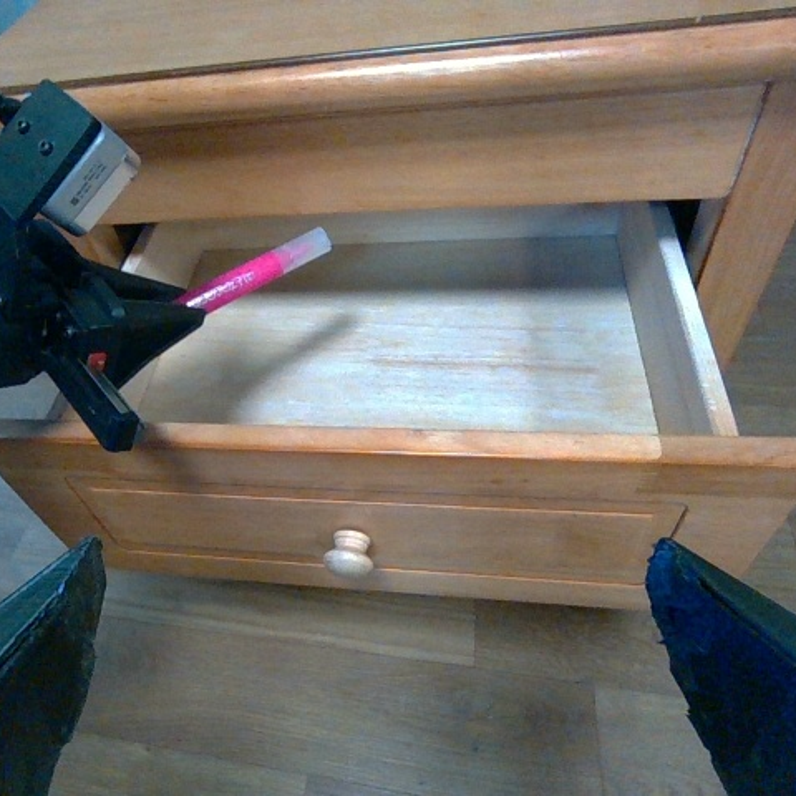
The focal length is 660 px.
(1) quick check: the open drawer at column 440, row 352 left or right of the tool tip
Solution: Right
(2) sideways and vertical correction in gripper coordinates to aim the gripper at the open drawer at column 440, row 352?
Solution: Right: 8.0 cm, then down: 12.1 cm
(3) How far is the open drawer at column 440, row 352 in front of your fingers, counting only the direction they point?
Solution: Around 32.7 cm
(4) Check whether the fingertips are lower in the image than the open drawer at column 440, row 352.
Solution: Yes
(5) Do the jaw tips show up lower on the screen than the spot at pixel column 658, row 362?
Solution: Yes
